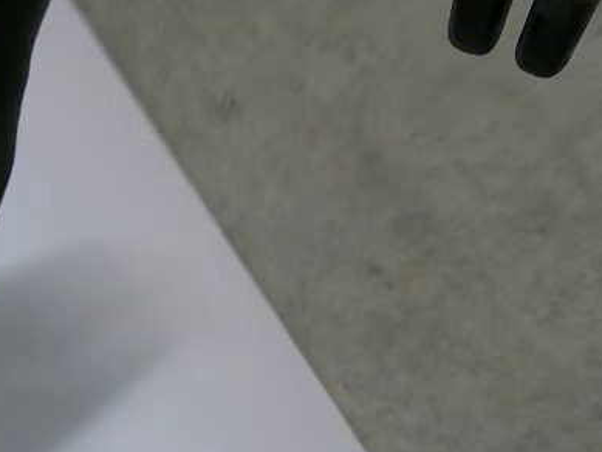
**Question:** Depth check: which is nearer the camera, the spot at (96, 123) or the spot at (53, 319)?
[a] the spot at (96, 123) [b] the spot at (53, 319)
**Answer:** b

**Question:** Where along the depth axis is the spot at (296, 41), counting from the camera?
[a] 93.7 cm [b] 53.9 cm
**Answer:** b

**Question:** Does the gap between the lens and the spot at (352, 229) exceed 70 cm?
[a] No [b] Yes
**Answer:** a

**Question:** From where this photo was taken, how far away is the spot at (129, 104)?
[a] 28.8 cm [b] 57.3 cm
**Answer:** b

